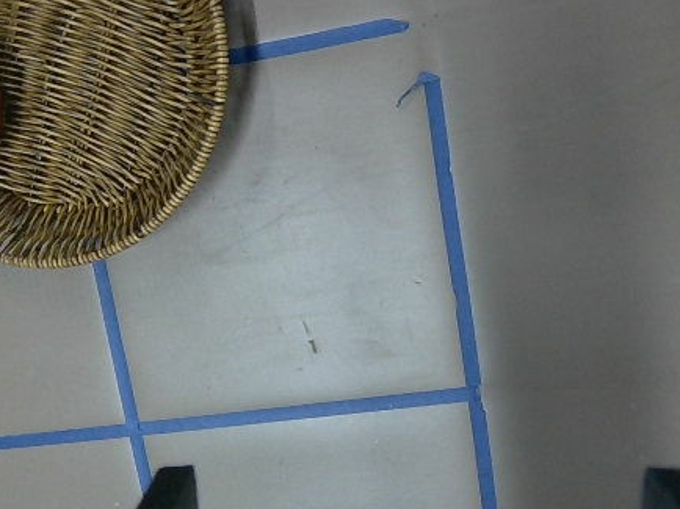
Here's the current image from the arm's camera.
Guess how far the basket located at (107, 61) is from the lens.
464 millimeters

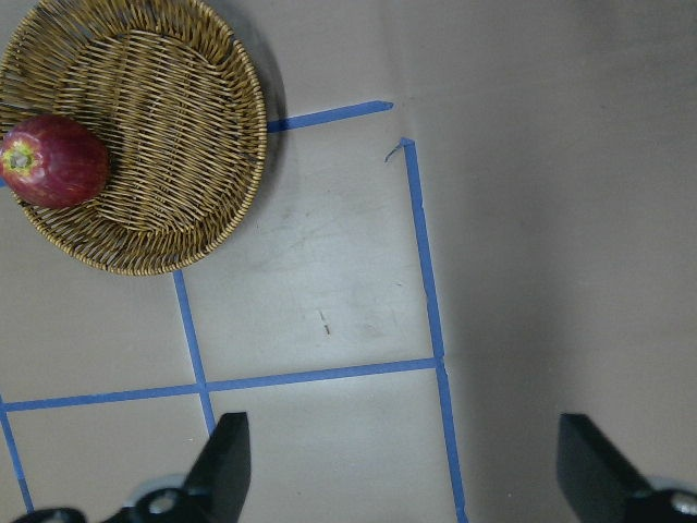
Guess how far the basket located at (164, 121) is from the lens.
459 millimeters

